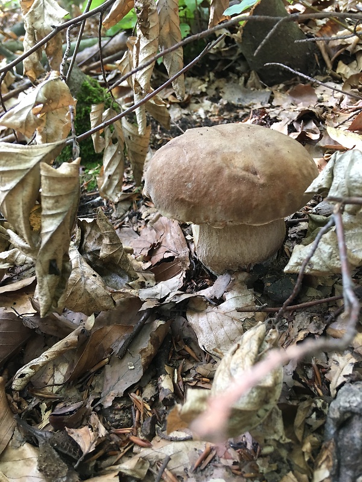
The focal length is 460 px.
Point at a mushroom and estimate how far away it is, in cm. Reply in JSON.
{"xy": [231, 190], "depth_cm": 26.2}
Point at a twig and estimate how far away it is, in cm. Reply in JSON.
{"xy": [282, 357], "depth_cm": 16.8}
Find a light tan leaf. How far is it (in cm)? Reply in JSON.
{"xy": [56, 234], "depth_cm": 23.6}
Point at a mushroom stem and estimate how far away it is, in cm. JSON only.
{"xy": [237, 244], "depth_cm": 30.5}
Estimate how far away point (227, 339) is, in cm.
27.1
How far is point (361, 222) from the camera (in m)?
0.247
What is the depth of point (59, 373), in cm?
28.9
